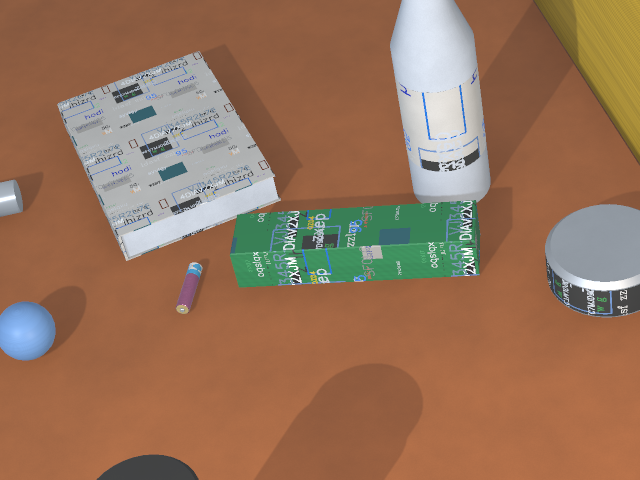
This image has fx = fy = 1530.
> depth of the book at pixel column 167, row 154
I'd estimate 122.1 centimeters.
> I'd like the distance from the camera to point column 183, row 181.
Looks like 119.4 centimeters.
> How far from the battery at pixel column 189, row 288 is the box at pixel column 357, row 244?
Somewhere around 13.2 centimeters.
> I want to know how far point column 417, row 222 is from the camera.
110.3 centimeters, roughly.
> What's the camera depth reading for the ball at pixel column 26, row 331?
The ball at pixel column 26, row 331 sits about 108.8 centimeters away.
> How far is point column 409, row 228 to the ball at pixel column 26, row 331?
roughly 28.4 centimeters
